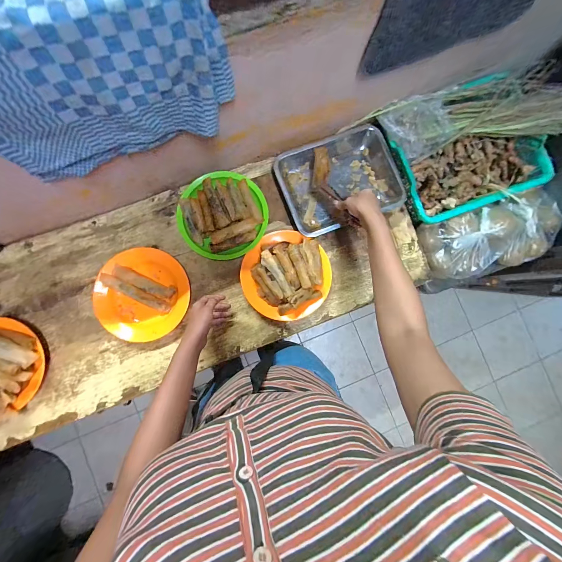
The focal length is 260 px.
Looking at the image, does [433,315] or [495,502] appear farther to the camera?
[433,315]

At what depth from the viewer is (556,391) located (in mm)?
1415

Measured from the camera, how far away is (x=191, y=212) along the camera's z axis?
0.60 meters

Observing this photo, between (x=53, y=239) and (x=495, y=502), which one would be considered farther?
(x=53, y=239)

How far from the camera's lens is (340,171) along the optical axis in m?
0.67

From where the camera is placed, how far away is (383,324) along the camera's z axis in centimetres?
43.0

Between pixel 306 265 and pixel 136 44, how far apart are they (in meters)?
0.43

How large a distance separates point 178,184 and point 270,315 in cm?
39.2

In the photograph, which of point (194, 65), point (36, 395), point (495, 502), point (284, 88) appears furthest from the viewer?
point (36, 395)

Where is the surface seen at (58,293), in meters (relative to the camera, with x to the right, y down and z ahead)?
(-0.534, 0.030, 0.629)

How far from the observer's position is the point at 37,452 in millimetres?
1090

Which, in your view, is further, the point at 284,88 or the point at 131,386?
the point at 131,386

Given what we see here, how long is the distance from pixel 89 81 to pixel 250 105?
0.24 metres

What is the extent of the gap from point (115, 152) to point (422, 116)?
25.82 inches

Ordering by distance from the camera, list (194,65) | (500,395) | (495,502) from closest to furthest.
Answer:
(495,502) < (194,65) < (500,395)

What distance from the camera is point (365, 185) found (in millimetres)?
671

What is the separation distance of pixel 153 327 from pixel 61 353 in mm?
224

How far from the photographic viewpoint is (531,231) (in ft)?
2.22

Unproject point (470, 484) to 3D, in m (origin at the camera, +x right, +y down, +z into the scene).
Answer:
(0.121, 0.130, 0.168)

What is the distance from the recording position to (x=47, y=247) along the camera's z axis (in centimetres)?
62.9

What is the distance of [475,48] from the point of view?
0.58m

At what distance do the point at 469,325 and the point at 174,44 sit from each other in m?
1.65

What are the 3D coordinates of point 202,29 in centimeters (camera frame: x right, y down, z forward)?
(-9.7, -31.1, 32.3)
